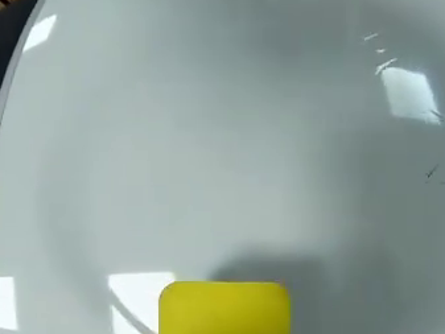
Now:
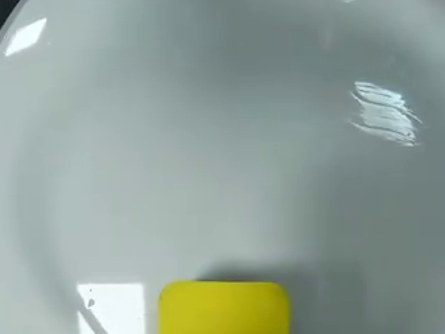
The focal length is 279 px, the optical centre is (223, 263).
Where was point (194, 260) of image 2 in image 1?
hidden
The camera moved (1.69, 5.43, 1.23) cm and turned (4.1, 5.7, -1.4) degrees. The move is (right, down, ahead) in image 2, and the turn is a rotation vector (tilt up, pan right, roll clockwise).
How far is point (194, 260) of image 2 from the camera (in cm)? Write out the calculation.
In image 1: hidden, so can't triangulate
Estimated depth ≈ 13.4 cm
